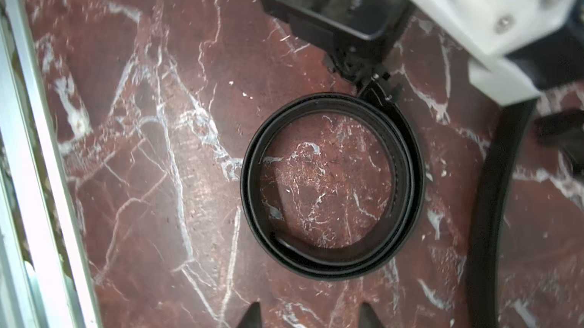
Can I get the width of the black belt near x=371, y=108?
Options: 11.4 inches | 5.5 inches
5.5 inches
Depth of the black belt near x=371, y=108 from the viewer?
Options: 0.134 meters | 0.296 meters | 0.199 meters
0.199 meters
